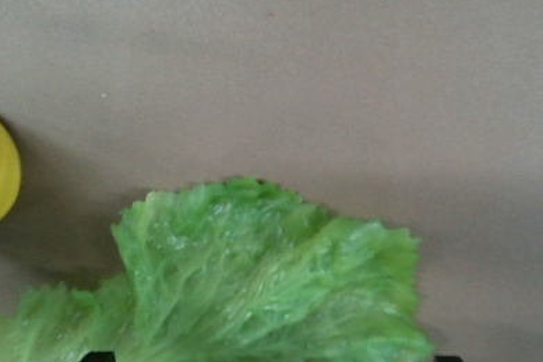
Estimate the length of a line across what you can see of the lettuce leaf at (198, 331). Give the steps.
Actual size ≈ 14.5 cm
Edge pixels: (11, 315), (430, 351)
Size in the image = √((430 − 11)² + (351 − 315)²) = 421 px
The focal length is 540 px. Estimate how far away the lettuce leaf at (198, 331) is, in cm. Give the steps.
Depth = focal length × actual size / size in the image = 540 × 14.5 / 421 = 18.6 cm
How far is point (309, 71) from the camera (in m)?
0.188
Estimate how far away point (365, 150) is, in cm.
19.2
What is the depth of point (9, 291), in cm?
19.9
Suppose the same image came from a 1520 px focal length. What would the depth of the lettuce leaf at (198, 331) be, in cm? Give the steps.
Depth = focal length × actual size / size in the image = 1520 × 14.5 / 421 = 52.4 cm
